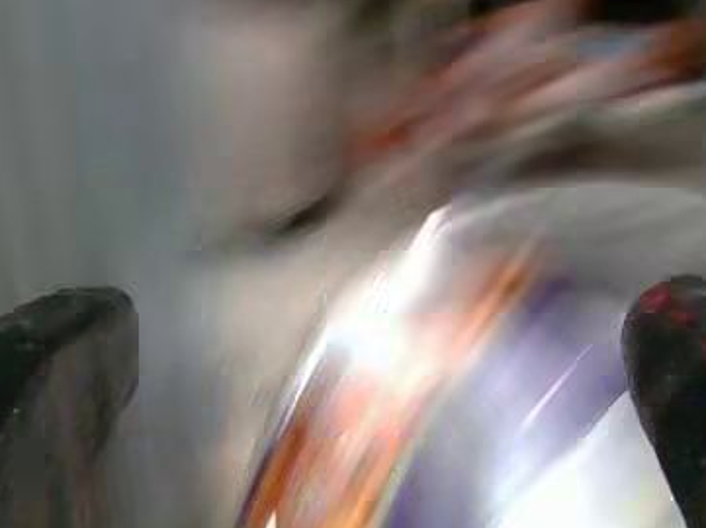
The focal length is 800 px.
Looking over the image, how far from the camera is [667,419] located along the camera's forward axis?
0.296 ft

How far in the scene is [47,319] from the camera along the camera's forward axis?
82mm

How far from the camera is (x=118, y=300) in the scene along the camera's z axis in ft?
0.324

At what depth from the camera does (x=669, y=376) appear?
89 millimetres

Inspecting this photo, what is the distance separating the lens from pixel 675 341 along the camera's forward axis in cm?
8.8

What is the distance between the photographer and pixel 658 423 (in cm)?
9.3

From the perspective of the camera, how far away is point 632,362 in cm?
10.1
